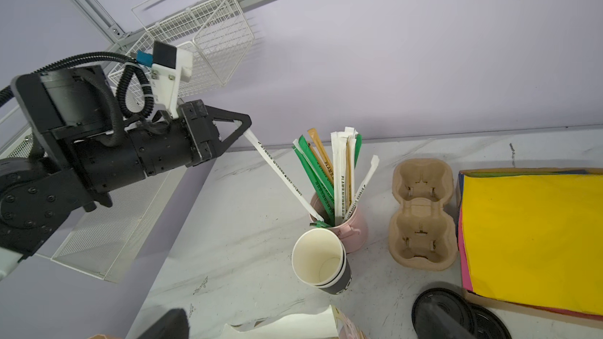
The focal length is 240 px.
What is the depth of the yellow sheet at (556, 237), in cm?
35.1
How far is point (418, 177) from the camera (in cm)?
51.4
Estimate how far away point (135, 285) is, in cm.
65.8
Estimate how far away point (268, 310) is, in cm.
51.1
